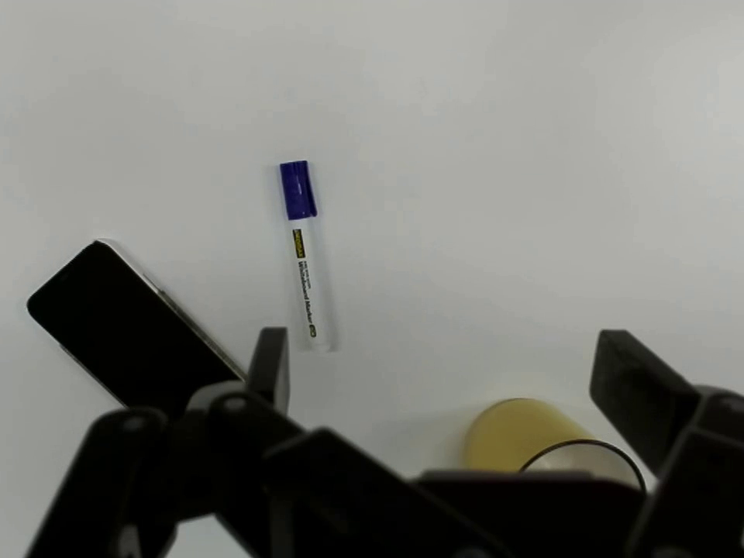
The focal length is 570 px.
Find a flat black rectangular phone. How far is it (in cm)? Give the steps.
Location: (125, 326)
Opposite edges: (94, 378), (171, 301)
Span in pixels = √((171 - 94)² + (378 - 301)²) = 109 px
Physical span ≈ 7.4 cm
Distance from the camera = focal length × physical span / span in pixels = 570 × 7.4 / 109 = 38.7 cm
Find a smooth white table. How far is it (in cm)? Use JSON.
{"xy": [692, 194], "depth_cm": 41.1}
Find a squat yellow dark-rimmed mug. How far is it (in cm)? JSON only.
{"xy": [514, 434], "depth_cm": 37.8}
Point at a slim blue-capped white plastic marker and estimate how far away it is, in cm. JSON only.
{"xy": [306, 259], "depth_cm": 37.8}
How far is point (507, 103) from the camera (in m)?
0.385
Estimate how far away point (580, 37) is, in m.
0.381
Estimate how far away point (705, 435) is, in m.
0.097
